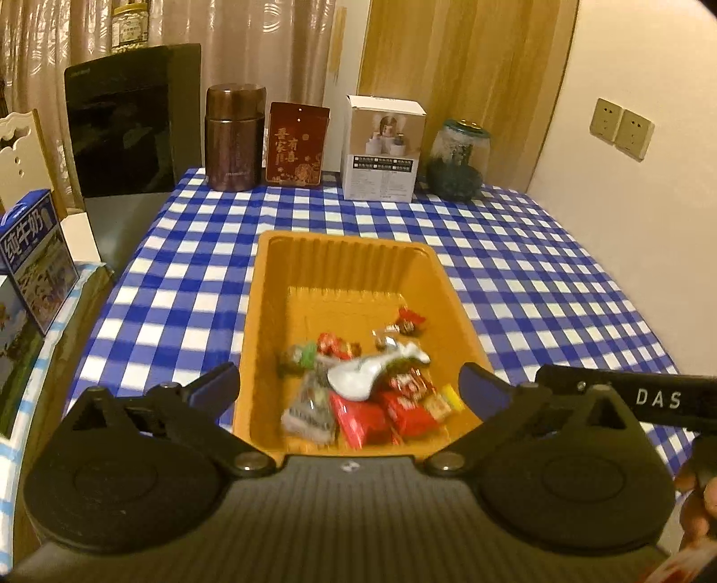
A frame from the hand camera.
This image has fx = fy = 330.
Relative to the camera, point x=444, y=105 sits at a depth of sixty-four centimetres.
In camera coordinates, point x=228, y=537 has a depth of four centimetres.
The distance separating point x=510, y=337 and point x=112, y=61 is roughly ninety-five centimetres.
